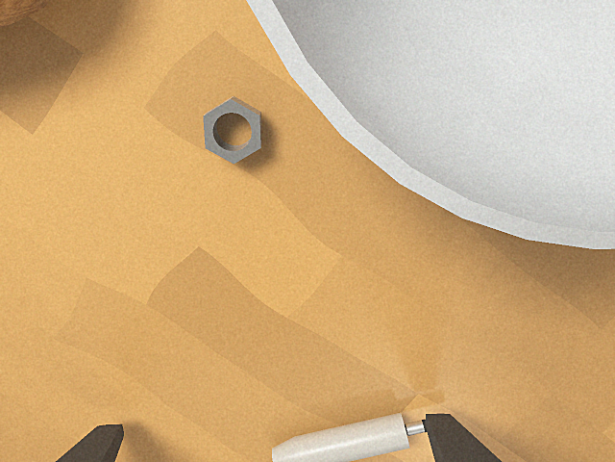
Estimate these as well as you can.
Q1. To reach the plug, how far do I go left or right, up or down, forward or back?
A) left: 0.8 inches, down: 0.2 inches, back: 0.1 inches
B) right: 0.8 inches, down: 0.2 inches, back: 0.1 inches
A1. B) right: 0.8 inches, down: 0.2 inches, back: 0.1 inches

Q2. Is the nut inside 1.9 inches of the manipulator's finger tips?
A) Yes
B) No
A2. B) No

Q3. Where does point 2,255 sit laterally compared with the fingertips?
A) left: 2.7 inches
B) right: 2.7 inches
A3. A) left: 2.7 inches

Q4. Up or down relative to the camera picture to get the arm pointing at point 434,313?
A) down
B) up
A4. B) up

